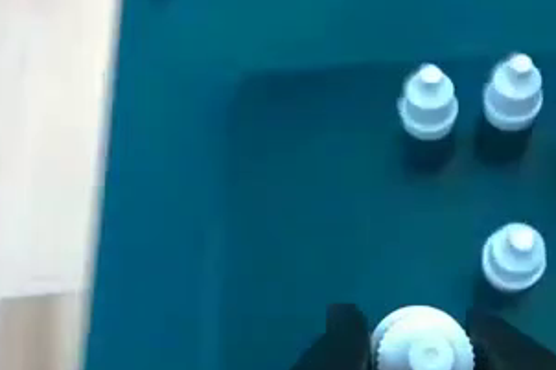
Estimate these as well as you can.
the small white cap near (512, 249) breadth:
0.017m
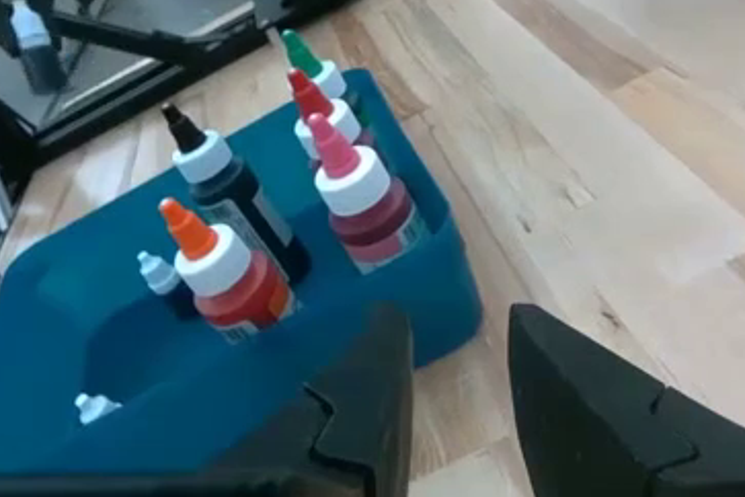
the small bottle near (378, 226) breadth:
0.026m
